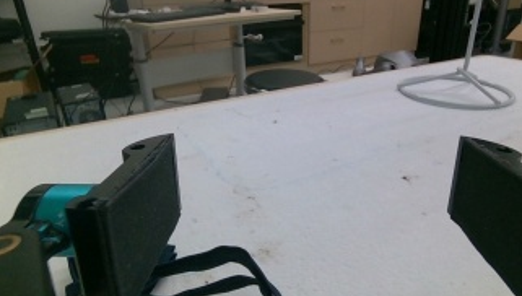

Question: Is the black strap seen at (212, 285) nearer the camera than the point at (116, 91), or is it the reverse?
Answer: The black strap seen at (212, 285)

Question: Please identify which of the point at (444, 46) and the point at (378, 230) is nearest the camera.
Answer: The point at (378, 230)

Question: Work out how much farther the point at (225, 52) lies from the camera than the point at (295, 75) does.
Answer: Approximately 60 cm

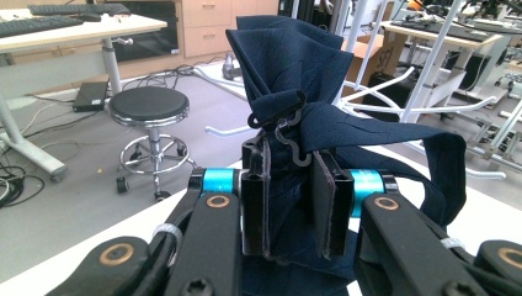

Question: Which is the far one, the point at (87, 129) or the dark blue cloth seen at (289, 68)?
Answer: The point at (87, 129)

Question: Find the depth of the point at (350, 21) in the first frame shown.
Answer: Approximately 307 cm

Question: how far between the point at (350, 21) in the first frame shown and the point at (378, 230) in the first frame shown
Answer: Approximately 318 cm

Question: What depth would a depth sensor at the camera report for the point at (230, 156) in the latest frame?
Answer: Approximately 158 cm

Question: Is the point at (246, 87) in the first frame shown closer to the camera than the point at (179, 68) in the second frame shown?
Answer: Yes

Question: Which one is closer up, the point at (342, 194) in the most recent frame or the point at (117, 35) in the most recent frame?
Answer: The point at (342, 194) in the most recent frame

